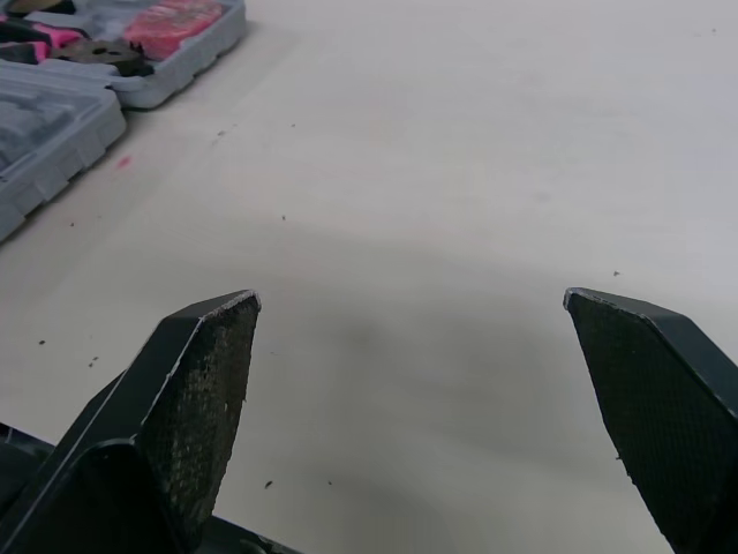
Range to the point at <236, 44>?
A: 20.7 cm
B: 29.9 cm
B
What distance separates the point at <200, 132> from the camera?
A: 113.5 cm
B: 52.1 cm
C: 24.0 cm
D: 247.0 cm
C
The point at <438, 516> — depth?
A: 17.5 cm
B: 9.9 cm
B
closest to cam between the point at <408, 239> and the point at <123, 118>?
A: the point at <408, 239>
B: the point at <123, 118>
A
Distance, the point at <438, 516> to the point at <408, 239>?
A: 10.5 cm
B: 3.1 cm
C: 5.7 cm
A
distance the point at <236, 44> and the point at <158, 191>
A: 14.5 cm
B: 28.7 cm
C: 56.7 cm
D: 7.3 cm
A
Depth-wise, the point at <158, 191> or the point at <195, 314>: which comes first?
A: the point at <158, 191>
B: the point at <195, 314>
B
